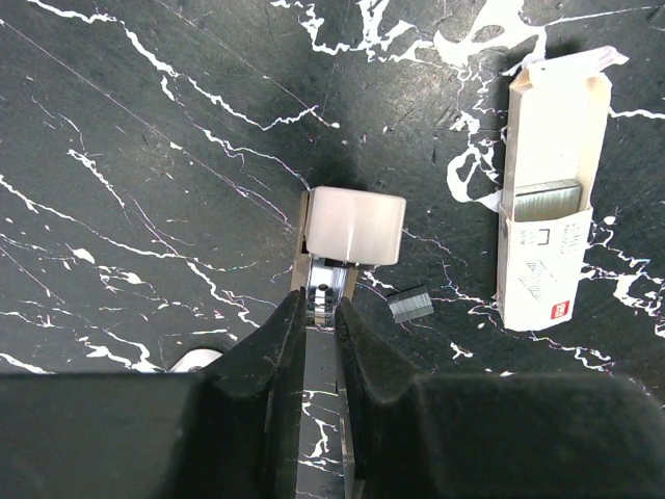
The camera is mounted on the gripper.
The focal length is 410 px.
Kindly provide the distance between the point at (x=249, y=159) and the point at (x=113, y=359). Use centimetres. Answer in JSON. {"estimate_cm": 13.8}
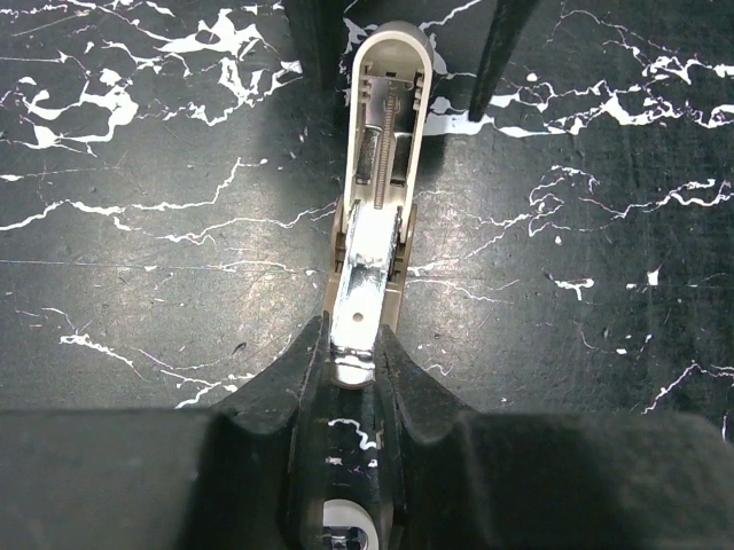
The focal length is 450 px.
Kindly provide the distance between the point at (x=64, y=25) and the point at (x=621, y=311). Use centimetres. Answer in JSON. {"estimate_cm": 25.1}
